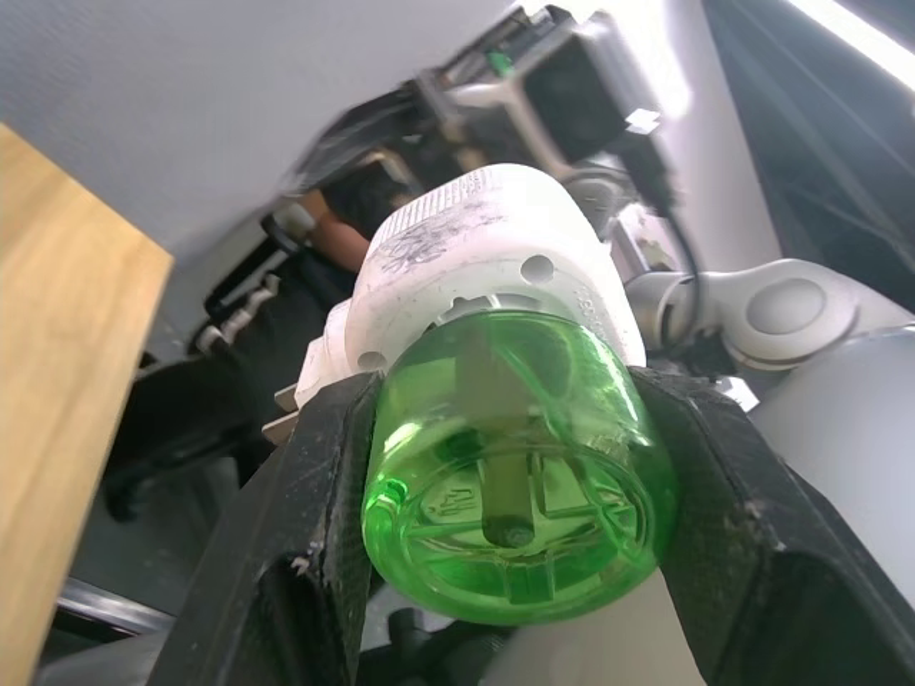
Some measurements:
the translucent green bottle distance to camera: 8 centimeters
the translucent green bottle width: 4 centimeters
